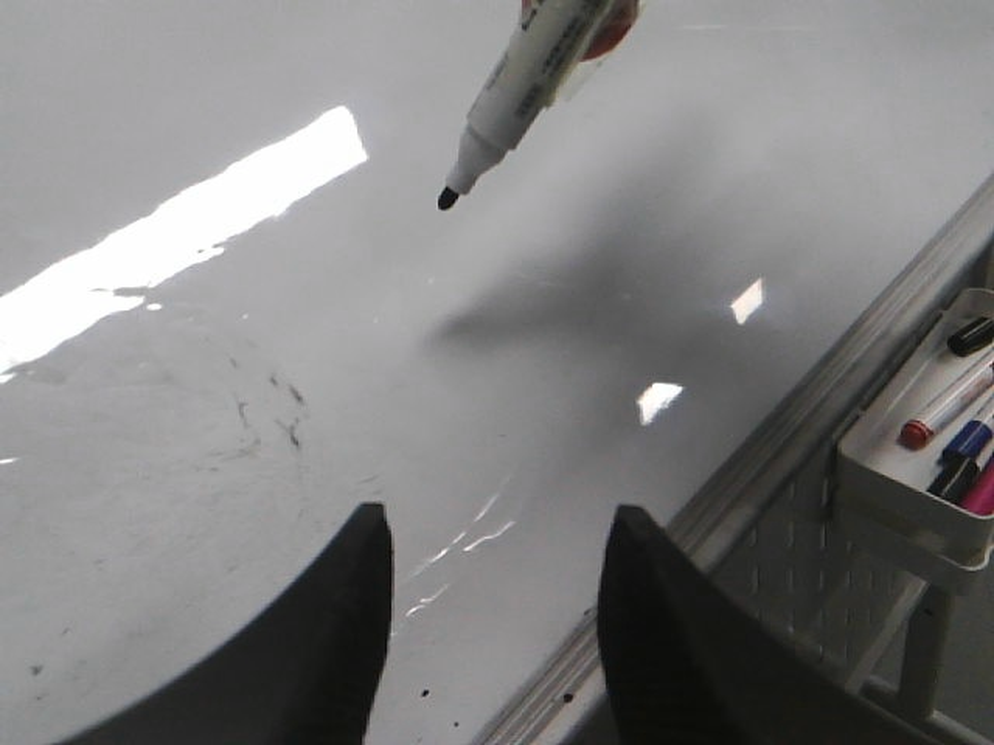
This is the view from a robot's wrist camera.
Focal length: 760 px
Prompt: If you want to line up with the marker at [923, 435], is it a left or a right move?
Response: right

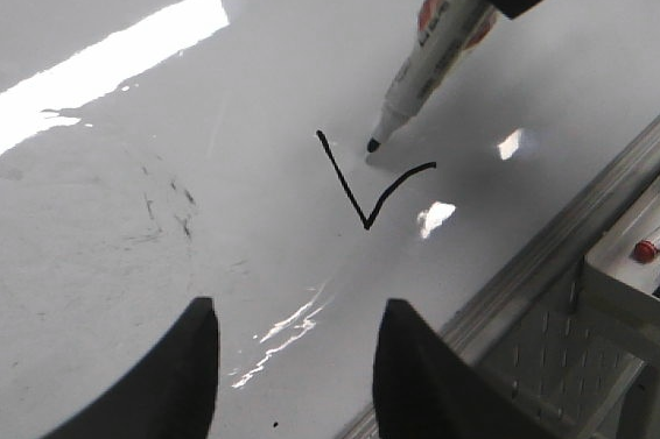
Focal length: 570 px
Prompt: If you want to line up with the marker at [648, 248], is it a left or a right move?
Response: right

